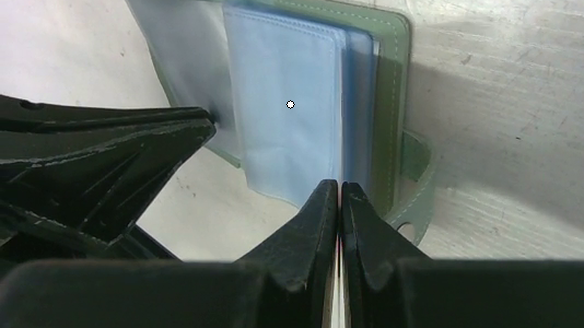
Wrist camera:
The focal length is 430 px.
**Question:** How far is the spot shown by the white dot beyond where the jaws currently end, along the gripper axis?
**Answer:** around 1.7in

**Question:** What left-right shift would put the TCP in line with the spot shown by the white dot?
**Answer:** 0.8in to the left

